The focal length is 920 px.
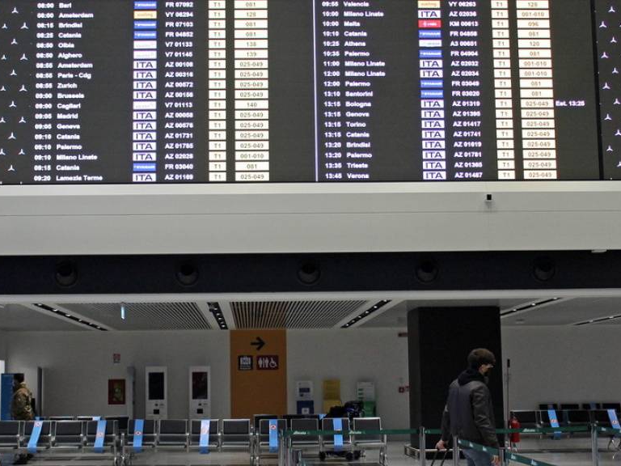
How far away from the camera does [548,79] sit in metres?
9.45

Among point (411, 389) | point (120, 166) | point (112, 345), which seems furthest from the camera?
point (112, 345)

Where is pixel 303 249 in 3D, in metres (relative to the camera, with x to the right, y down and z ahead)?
(-0.07, 0.18, 9.73)

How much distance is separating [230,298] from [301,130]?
224 cm

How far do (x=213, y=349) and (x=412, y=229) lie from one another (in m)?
12.4

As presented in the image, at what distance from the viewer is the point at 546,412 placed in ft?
61.0

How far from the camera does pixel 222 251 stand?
383 inches

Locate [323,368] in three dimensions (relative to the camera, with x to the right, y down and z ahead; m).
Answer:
(0.29, 3.11, 21.19)

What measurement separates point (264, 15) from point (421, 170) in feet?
7.43

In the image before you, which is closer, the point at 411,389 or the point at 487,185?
the point at 487,185

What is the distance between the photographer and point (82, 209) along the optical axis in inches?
371

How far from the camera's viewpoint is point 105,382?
2103cm

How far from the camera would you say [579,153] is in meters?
9.39

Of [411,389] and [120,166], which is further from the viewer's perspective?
[411,389]

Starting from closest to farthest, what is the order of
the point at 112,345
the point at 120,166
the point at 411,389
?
the point at 120,166
the point at 411,389
the point at 112,345

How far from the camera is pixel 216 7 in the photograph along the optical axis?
939cm

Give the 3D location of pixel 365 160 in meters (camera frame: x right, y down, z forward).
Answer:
(0.55, -0.73, 9.26)

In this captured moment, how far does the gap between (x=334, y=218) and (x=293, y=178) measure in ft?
2.10

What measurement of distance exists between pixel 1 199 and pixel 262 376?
41.4 ft

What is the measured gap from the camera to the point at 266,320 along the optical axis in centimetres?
1804

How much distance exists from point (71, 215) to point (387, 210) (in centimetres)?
325

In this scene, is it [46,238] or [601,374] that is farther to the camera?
[601,374]

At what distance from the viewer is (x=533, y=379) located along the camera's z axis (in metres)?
21.3
